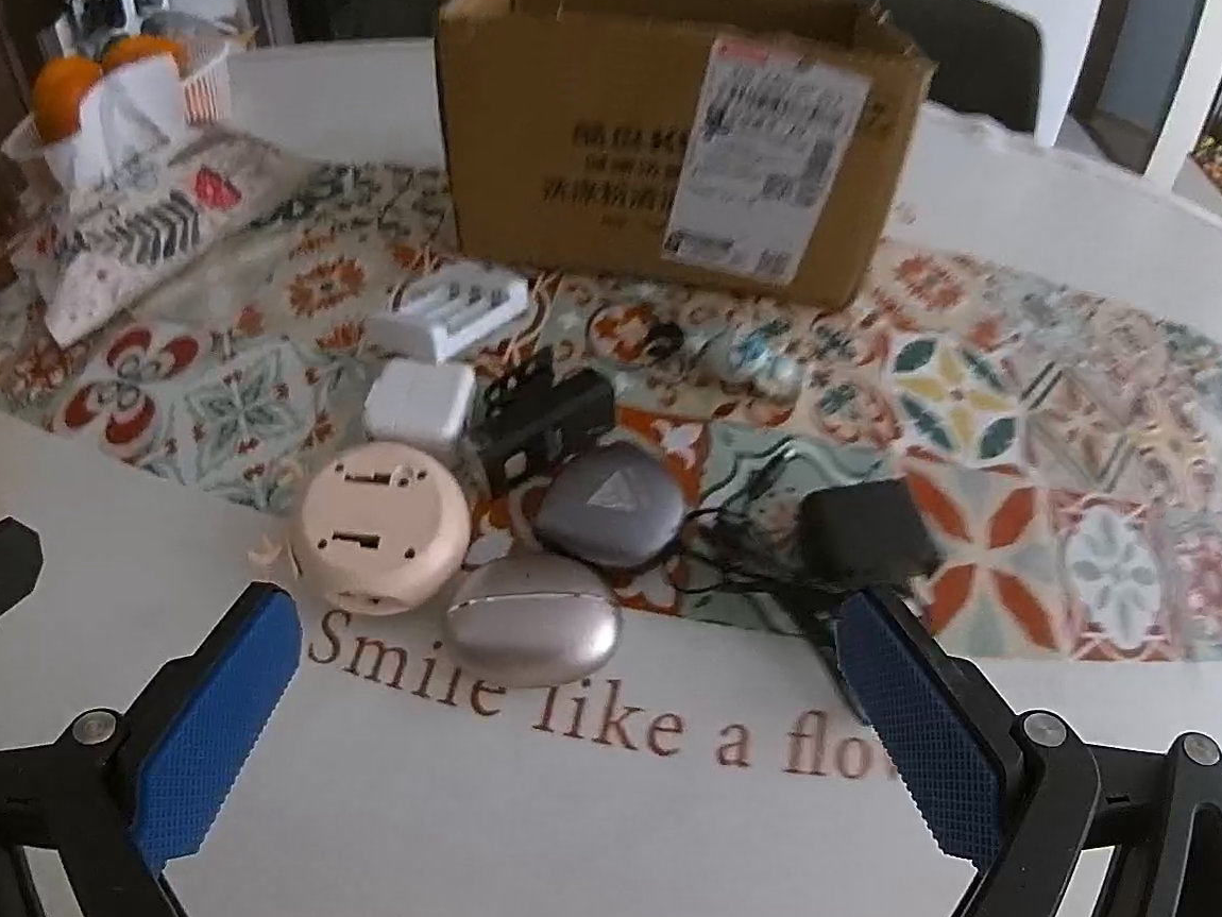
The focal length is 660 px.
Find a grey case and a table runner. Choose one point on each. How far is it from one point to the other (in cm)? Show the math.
Grey case: pixel (612, 506), depth ≈ 24.6 cm
Table runner: pixel (1126, 487), depth ≈ 26.9 cm
Difference in the image plane ≈ 30.2 cm
Depth difference = 26.9 − 24.6 = 2.3 cm
Distance = √(difference in the image plane² + depth difference²) = √(30.2² + 2.3²) = 30.3 cm
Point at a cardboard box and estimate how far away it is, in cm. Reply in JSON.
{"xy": [571, 69], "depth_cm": 27.5}
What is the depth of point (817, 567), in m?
0.235
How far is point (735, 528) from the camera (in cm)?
24.8
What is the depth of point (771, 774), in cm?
20.1
